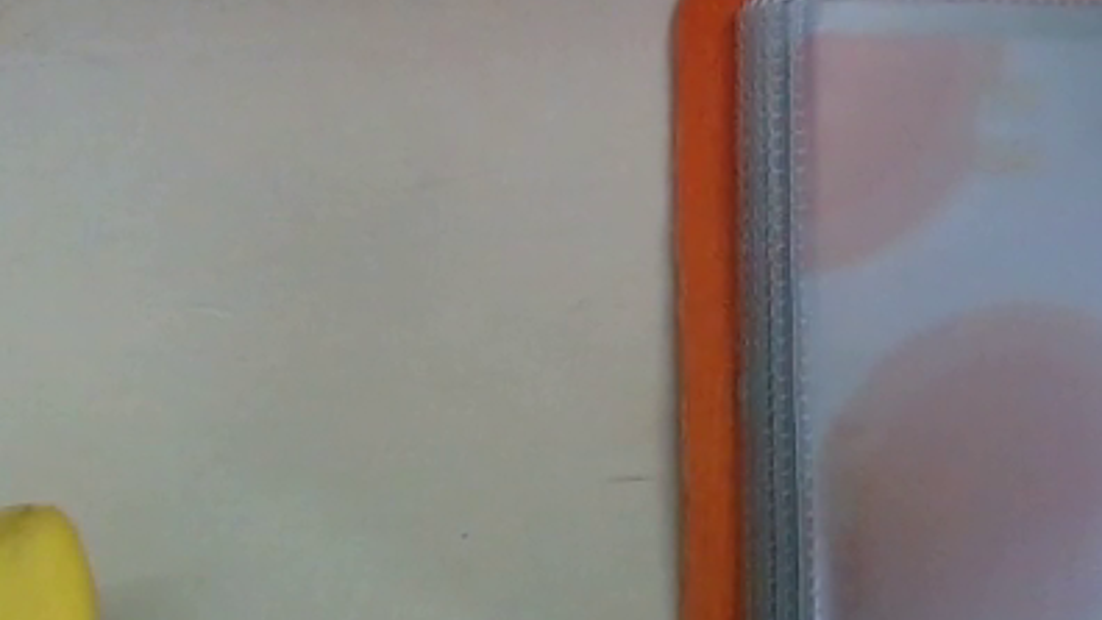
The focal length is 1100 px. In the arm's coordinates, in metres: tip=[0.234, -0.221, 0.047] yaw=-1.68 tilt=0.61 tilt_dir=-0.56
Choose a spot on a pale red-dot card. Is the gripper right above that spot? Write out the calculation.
Pale red-dot card: at (989, 462)
Where the gripper would land: (550, 486)
Error right in the image ≈ 0.049 m
Error up in the image ≈ 0.001 m
Image right, in the arm's axes = (cos(yaw), sin(yaw)) = (cos(-1.68), sin(-1.68)) = (-0.109, -0.994)
Image up, in the arm's axes = (-sin(yaw), cos(yaw)) = (0.994, -0.109)
Move = error right × image right + error up × image up = 0.049 × (-0.109, -0.994) + 0.001 × (0.994, -0.109) = (-0.004, -0.049) m
Target = tip + move = (0.234, -0.221) + (-0.004, -0.049) = (0.230, -0.270) m
Length of the move = √((-0.004)² + (-0.049)²) = 0.049 m
Lined up (within 0.02 m)? 0.049 ≥ 0.02, so no
